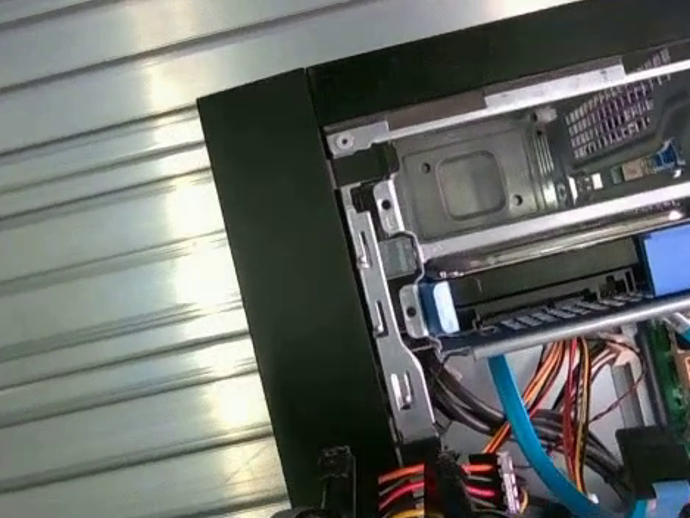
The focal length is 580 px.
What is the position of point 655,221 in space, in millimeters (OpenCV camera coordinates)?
(105, -13, 197)

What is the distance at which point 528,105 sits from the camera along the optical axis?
18.2 cm

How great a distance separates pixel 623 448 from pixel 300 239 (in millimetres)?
104

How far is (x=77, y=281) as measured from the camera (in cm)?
36.0

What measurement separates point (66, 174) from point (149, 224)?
0.06 m

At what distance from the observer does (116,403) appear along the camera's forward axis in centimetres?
36.0

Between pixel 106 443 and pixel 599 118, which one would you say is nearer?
pixel 599 118

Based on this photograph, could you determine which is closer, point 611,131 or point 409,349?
point 409,349

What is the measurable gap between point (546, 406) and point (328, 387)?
17.2 centimetres

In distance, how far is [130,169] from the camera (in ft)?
1.17

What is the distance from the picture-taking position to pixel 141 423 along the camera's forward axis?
1.180ft

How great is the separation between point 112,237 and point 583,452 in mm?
290

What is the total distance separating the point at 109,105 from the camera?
14.05 inches

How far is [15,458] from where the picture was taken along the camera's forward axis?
1.188ft

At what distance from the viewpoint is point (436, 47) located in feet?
0.57

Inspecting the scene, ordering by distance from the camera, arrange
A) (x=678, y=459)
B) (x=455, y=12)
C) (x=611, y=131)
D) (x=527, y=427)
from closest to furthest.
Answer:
(x=678, y=459), (x=527, y=427), (x=611, y=131), (x=455, y=12)

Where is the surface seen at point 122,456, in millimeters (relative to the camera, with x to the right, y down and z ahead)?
(-137, 122, 360)

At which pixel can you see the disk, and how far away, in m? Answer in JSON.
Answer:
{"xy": [562, 297], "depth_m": 0.197}
